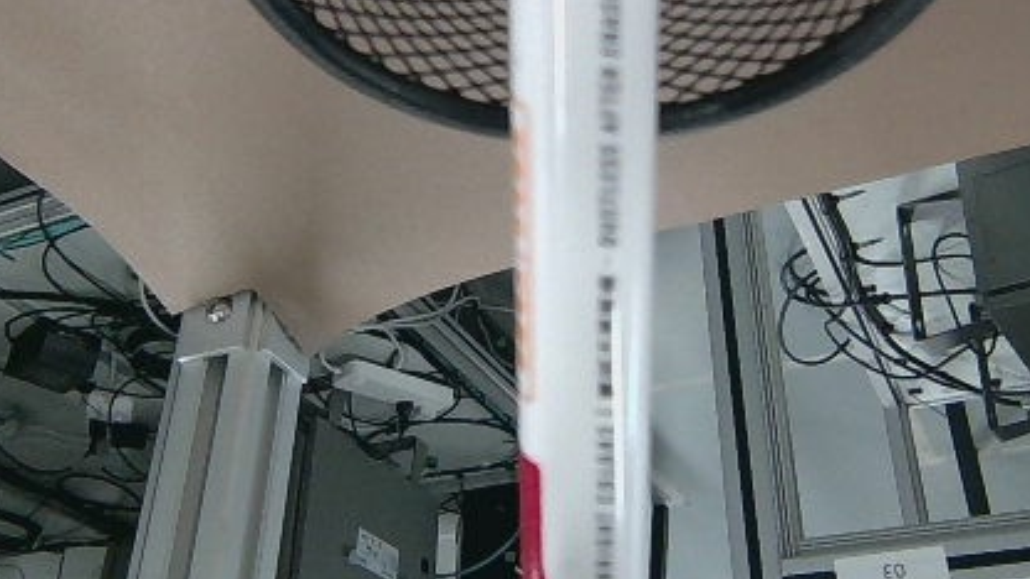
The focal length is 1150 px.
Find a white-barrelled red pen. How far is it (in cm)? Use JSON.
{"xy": [583, 221], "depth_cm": 10.7}
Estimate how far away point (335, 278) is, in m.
0.380
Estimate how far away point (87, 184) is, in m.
0.349
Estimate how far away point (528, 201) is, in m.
0.109
